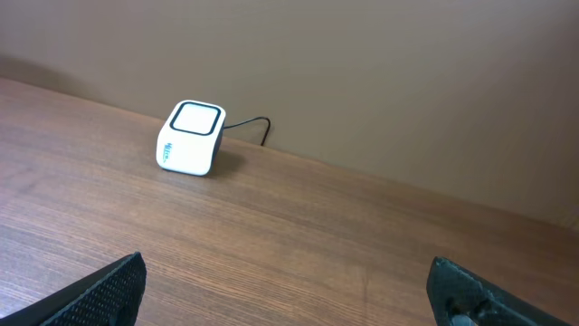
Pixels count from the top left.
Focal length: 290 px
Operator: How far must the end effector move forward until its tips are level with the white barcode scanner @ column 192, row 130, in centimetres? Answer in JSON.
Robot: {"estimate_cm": 37.7}
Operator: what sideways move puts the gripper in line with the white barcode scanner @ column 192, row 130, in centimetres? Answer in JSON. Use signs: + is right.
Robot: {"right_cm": -15.5}
